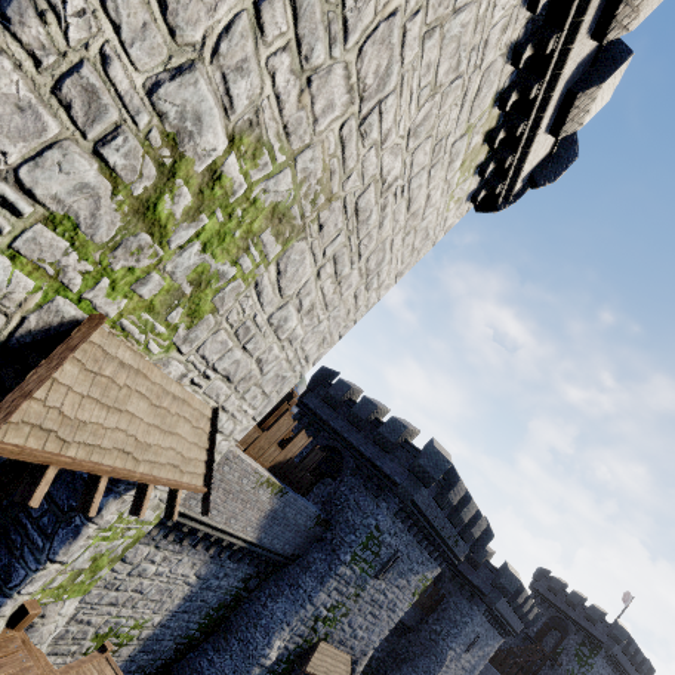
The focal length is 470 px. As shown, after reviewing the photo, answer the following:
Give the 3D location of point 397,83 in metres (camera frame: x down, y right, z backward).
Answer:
(-3.46, 0.80, -6.50)

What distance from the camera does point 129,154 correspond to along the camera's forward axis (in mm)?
4074

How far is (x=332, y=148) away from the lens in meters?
6.33

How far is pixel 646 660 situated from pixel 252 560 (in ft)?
196

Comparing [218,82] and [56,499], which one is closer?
[218,82]

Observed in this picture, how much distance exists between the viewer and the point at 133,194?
4379 millimetres

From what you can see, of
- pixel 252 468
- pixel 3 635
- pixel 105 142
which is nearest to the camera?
pixel 105 142

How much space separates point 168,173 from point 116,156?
60 cm

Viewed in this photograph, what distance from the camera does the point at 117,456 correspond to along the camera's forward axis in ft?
19.4

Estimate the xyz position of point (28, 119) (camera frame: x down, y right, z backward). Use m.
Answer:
(-1.56, -2.21, -3.28)

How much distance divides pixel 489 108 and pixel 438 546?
86.3 ft

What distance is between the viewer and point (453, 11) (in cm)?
639

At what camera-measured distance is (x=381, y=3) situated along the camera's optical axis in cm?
525

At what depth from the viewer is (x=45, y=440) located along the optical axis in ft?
15.0

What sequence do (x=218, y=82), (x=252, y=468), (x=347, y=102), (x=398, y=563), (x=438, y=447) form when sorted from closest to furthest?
(x=218, y=82) → (x=347, y=102) → (x=252, y=468) → (x=438, y=447) → (x=398, y=563)

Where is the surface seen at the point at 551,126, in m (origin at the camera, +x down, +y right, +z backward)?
(-5.14, 5.17, -11.79)

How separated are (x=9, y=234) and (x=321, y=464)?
90.2 feet

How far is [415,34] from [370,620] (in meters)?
29.9

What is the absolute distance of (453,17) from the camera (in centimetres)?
649

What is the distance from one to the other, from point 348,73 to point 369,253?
4372 mm

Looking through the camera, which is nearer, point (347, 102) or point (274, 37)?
point (274, 37)

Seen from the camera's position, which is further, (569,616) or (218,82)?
(569,616)

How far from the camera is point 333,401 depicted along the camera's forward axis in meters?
29.8
